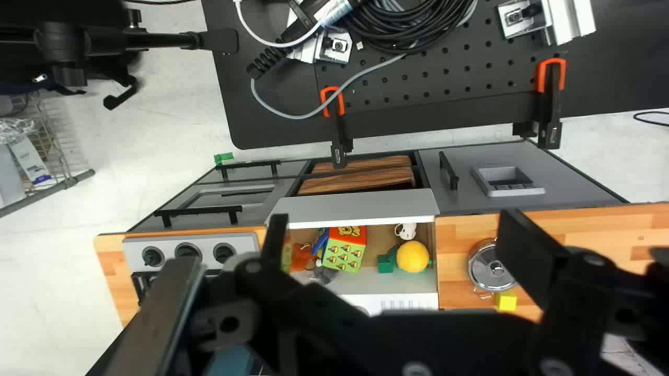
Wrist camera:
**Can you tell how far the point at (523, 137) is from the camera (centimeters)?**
50.2 centimeters from the camera.

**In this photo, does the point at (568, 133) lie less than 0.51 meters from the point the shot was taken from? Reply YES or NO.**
NO

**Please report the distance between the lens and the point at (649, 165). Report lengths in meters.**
About 1.165 meters.

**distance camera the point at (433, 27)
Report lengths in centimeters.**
It's roughly 43.9 centimeters from the lens.

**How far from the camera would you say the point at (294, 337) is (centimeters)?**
9.5 centimeters.

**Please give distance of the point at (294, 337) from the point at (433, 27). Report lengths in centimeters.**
That's roughly 42.7 centimeters.

